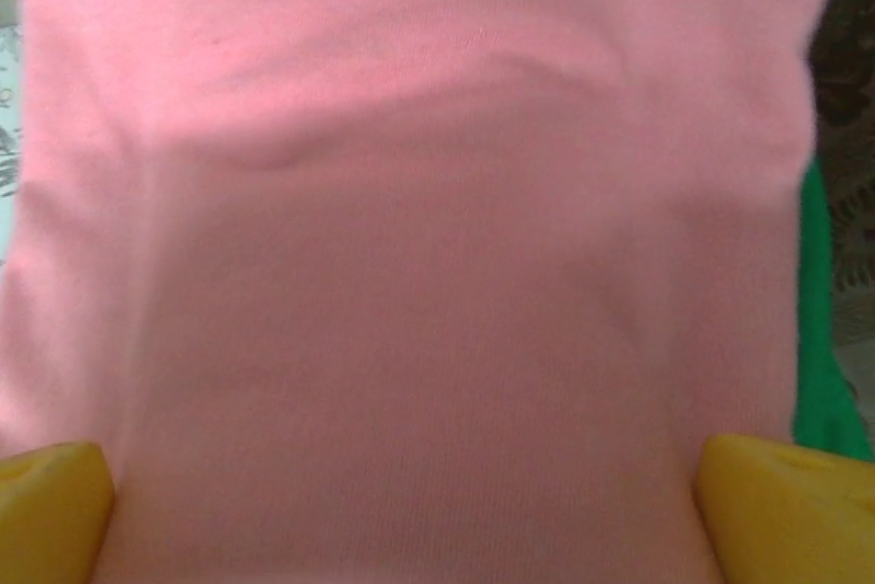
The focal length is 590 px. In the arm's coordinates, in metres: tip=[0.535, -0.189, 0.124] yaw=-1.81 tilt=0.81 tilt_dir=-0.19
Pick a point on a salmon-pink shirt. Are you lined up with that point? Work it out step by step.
Salmon-pink shirt: pixel (408, 228)
Going straight down, the gripper lands at: (404, 467)
Offset right in the image ≈ 0.001 m
Offset up in the image ≈ 0.040 m
Image right, in the arm's axes = (cos(yaw), sin(yaw)) = (cos(-1.81), sin(-1.81)) = (-0.237, -0.972)
Image up, in the arm's axes = (-sin(yaw), cos(yaw)) = (0.972, -0.237)
Move = offset right * image right + offset up * image up = 0.001 * (-0.237, -0.972) + 0.040 * (0.972, -0.237) = (0.039, -0.010) m
New position = tip + move = (0.535, -0.189) + (0.039, -0.010) = (0.574, -0.199) m
Distance to move = sqrt(0.039^2 + (-0.010)^2) = 0.040 m
Lined up (within 0.02 m)? 0.040 >= 0.02, so no
